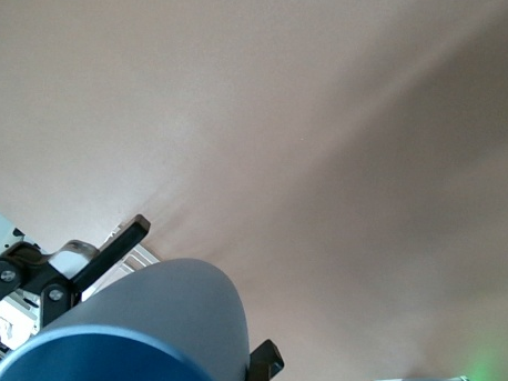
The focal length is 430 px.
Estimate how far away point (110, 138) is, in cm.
60.0
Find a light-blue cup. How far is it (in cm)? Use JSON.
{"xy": [155, 343], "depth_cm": 11.9}
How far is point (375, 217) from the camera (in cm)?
47.8
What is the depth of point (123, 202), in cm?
71.7
